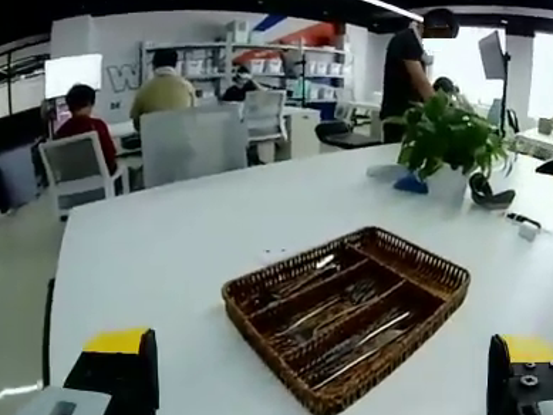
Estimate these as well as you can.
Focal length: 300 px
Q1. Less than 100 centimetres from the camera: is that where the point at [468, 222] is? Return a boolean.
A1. true

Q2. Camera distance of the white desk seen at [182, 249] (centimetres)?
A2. 64.7

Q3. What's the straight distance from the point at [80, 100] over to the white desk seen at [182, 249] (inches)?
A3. 61.3

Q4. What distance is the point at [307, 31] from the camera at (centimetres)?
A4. 479.5

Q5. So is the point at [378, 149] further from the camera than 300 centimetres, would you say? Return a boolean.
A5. false

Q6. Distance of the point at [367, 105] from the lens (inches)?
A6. 168.3

